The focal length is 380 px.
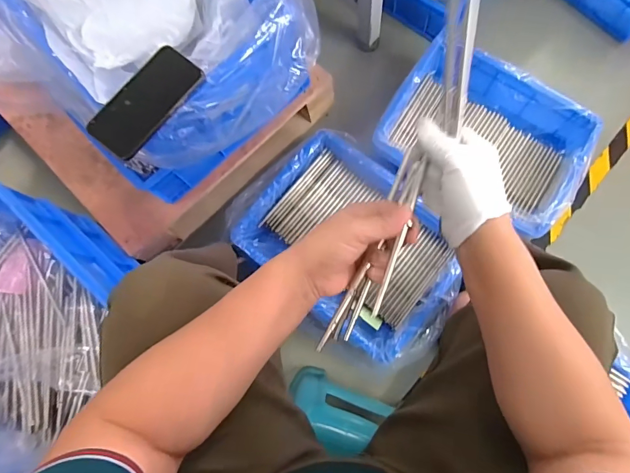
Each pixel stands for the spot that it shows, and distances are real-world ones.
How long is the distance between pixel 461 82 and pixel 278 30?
341 mm

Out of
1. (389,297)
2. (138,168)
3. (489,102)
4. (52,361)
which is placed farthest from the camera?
(489,102)

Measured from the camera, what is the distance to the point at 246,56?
577 millimetres

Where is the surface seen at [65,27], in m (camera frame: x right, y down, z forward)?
(-0.329, -0.280, 0.571)

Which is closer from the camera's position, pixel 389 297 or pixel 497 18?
pixel 389 297

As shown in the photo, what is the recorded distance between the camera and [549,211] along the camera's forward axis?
2.401 feet

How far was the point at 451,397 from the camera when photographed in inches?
15.79

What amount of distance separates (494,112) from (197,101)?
2.146 ft

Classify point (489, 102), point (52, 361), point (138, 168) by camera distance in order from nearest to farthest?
point (52, 361) → point (138, 168) → point (489, 102)

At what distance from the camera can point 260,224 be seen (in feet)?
2.71

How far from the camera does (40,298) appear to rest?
2.210ft

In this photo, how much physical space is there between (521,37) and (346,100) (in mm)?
495

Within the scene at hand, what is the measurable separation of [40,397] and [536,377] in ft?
2.31

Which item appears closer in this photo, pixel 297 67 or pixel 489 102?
pixel 297 67

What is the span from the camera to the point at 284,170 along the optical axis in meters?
0.81

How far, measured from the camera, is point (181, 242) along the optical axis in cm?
89.7

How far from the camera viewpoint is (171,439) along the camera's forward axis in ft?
1.04

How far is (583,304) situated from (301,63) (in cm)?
50.8

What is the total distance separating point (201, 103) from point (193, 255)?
0.692 ft

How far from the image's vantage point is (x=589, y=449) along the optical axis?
0.856ft

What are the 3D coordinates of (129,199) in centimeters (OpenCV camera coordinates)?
(-35.9, -7.2, 80.8)

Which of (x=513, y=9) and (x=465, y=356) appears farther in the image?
(x=513, y=9)

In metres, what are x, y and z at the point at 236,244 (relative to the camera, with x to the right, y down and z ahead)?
(-0.152, 0.017, 0.799)
